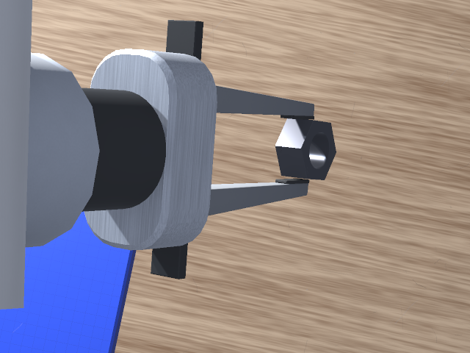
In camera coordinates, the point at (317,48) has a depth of 1.58 m.
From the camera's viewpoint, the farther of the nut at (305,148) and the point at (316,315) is the point at (316,315).
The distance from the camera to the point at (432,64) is 1.57 m.
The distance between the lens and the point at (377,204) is 1.56 m.
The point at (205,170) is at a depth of 0.53 m.
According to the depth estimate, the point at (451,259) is 1.55 m from the camera.
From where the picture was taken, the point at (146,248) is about 0.53 m away.
